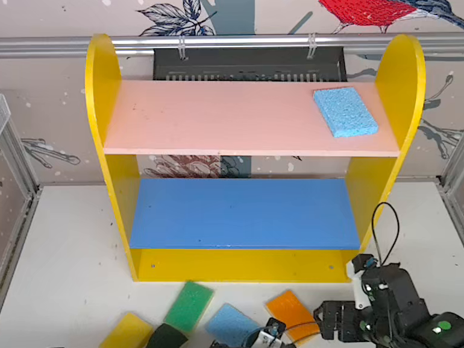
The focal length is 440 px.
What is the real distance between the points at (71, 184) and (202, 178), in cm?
37.9
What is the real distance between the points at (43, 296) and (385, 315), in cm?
75.1
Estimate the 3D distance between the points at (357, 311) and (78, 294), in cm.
62.1
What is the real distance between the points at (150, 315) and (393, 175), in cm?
57.6
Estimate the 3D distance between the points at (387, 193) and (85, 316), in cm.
68.1
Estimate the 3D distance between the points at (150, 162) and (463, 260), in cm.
84.8
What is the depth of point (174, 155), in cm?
121.8
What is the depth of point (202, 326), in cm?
95.3
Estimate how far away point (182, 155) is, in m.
1.222
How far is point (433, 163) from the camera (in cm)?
122.5
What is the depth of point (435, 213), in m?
1.168
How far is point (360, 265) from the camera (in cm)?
74.7
